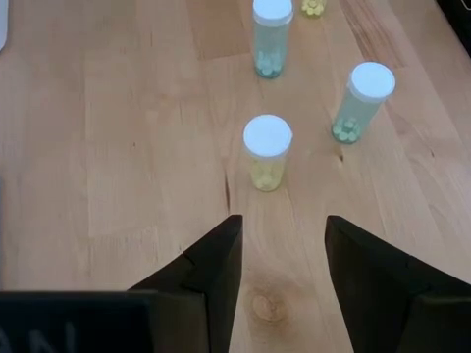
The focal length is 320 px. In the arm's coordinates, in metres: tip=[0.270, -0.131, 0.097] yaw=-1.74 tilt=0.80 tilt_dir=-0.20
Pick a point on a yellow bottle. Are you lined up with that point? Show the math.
Yellow bottle: at (267, 152)
Spot straight below the gripper: (266, 281)
Offset right in the image ≈ -0.001 m
Offset up in the image ≈ 0.060 m
Image right, in the arm's axes = (cos(yaw), sin(yaw)) = (cos(-1.74), sin(-1.74)) = (-0.168, -0.986)
Image up, in the arm's axes = (-sin(yaw), cos(yaw)) = (0.986, -0.168)
Move = offset right · image right + offset up · image up = -0.001 · (-0.168, -0.986) + 0.060 · (0.986, -0.168) = (0.059, -0.009) m
Target = tip + move = (0.270, -0.131) + (0.059, -0.009) = (0.329, -0.140) m
Length of the move = √(0.059² + (-0.009)²) = 0.060 m
Lined up (within 0.02 m)? 0.060 ≥ 0.02, so no
